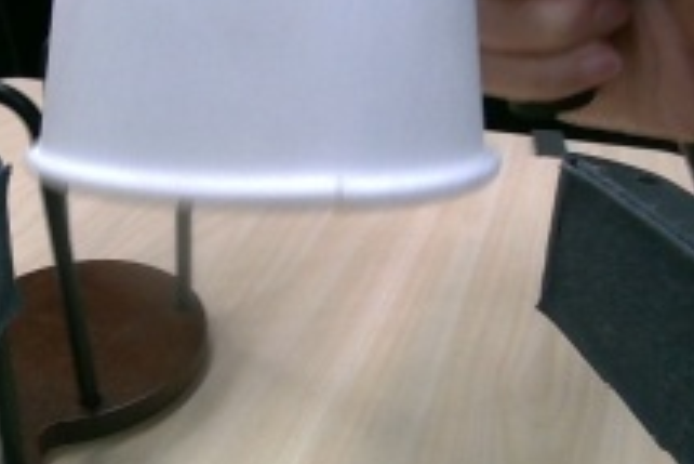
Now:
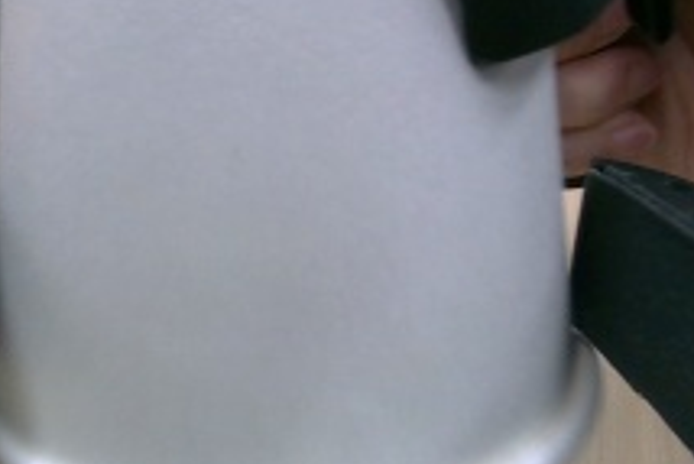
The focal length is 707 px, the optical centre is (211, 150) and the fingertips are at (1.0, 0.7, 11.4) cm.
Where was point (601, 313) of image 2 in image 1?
[571, 303]
